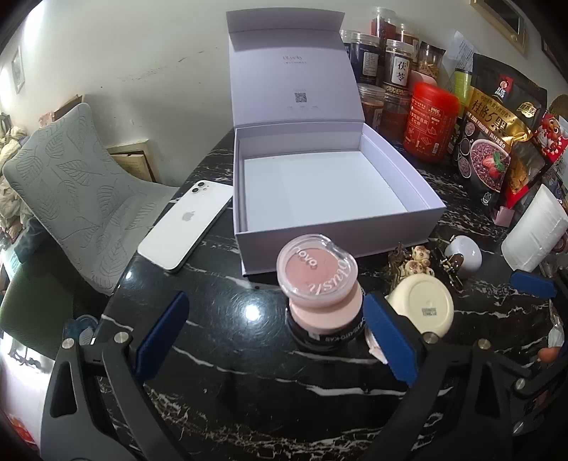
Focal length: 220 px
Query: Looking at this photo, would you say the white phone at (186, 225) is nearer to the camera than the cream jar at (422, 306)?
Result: No.
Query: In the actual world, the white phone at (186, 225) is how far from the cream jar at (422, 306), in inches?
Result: 9.9 in.
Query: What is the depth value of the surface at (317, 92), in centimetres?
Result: 31.5 cm.
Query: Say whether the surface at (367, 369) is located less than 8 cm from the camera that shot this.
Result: No.
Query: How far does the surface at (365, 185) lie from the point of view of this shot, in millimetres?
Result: 296 mm.
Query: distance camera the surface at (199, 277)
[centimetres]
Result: 21.0 cm.
